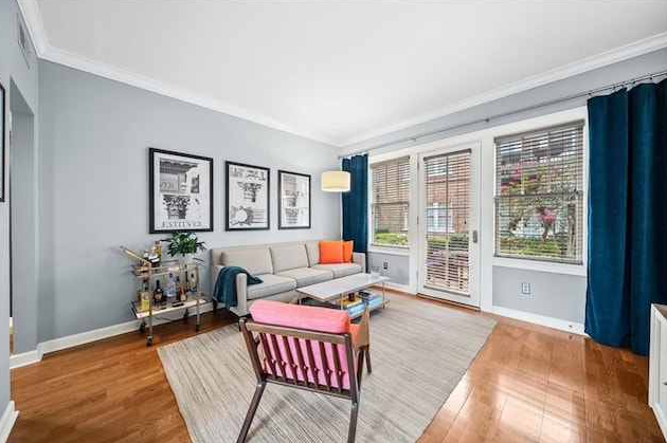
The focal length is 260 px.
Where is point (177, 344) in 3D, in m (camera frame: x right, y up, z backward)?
(-1.54, -1.21, -2.58)

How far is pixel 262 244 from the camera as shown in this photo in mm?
4089

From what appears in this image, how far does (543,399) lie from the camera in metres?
1.80

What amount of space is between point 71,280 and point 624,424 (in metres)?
4.40

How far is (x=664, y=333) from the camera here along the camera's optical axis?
1.50m

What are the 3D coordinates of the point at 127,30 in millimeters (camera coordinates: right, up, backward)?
(-1729, 1607, -2194)

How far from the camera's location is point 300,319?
1352 millimetres

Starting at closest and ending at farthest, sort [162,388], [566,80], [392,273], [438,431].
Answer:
[438,431] < [162,388] < [566,80] < [392,273]

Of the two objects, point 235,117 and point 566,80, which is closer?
point 566,80

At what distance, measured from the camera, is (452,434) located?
150cm

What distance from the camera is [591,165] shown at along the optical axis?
8.61 feet

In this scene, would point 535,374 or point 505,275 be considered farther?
point 505,275

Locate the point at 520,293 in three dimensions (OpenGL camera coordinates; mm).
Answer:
(2228, -860, -3172)

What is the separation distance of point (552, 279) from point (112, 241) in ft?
15.7

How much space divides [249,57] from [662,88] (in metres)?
3.70

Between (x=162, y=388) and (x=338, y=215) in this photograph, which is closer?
(x=162, y=388)

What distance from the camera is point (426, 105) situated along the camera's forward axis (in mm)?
3684

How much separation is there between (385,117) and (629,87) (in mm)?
2575

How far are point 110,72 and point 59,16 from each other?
27.2 inches

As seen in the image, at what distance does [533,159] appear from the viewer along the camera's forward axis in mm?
3108

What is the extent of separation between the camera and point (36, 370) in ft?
6.95

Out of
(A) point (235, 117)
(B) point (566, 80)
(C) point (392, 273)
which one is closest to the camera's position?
(B) point (566, 80)

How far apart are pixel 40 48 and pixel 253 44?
6.09ft
